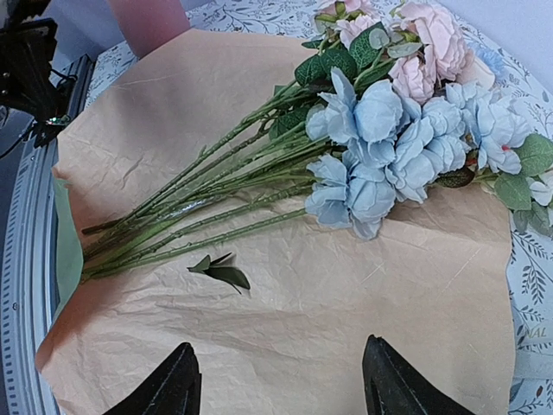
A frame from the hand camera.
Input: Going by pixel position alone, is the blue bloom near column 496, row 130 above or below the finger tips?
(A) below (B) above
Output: (B)
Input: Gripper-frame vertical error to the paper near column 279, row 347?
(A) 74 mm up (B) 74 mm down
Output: (B)
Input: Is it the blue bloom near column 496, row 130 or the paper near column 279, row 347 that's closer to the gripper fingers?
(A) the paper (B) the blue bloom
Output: (A)
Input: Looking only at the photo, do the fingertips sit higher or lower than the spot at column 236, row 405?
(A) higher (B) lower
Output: (A)
